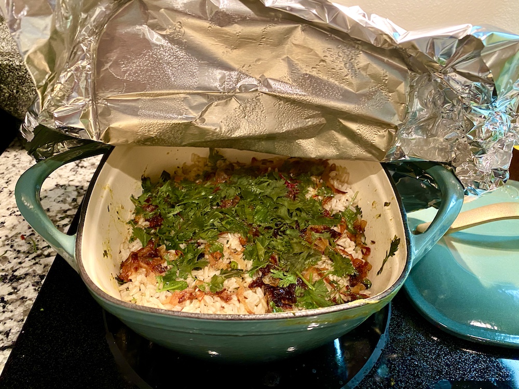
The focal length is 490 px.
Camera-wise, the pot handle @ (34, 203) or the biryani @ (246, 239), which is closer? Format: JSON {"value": "pot handle"}
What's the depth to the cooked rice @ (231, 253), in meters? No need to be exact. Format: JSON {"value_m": 0.45}
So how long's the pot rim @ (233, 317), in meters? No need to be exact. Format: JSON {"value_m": 0.22}
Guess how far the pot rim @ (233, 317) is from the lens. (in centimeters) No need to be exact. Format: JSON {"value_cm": 31}
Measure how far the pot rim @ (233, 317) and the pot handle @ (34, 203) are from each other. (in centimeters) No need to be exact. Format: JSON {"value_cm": 18}
